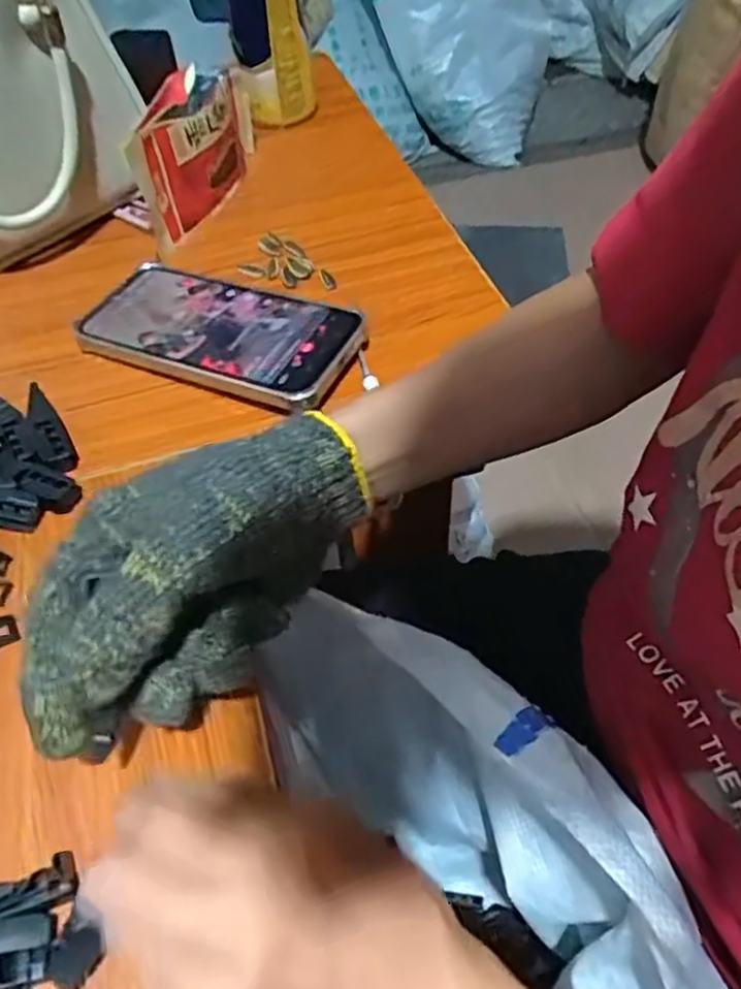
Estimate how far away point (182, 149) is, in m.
0.498
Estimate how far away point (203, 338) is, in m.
0.424
